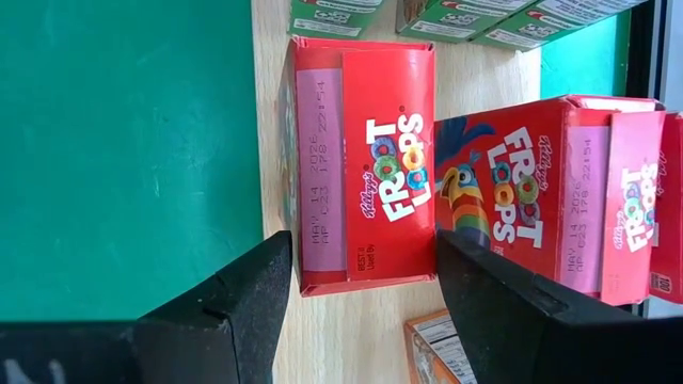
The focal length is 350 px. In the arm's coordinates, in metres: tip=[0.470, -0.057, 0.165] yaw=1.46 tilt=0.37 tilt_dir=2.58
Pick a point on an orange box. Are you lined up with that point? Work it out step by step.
Orange box: at (438, 358)
Spot straight below the gripper: (374, 252)
Gap right in the image ≈ 0.058 m
Gap up in the image ≈ -0.076 m
Image right, in the arm's axes = (cos(yaw), sin(yaw)) = (cos(1.46), sin(1.46)) = (0.111, 0.994)
Image up, in the arm's axes = (-sin(yaw), cos(yaw)) = (-0.994, 0.111)
Move = gap right * image right + gap up * image up = 0.058 * (0.111, 0.994) + (-0.076) * (-0.994, 0.111) = (0.082, 0.049) m
Goal = tip + move = (0.470, -0.057) + (0.082, 0.049) = (0.552, -0.008) m
Length of the move = sqrt(0.082^2 + 0.049^2) = 0.096 m
Lined up (within 0.02 m)? 0.096 >= 0.02, so no
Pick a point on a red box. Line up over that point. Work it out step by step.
Red box: at (361, 81)
Spot straight below the gripper: (374, 252)
Gap right in the image ≈ -0.007 m
Gap up in the image ≈ 0.048 m
Image right, in the arm's axes = (cos(yaw), sin(yaw)) = (cos(1.46), sin(1.46)) = (0.111, 0.994)
Image up, in the arm's axes = (-sin(yaw), cos(yaw)) = (-0.994, 0.111)
Move = gap right * image right + gap up * image up = -0.007 * (0.111, 0.994) + 0.048 * (-0.994, 0.111) = (-0.048, -0.002) m
Goal = tip + move = (0.470, -0.057) + (-0.048, -0.002) = (0.422, -0.059) m
Length of the move = sqrt((-0.048)^2 + (-0.002)^2) = 0.048 m
Lined up to begin with (within 0.02 m)? 0.048 >= 0.02, so no
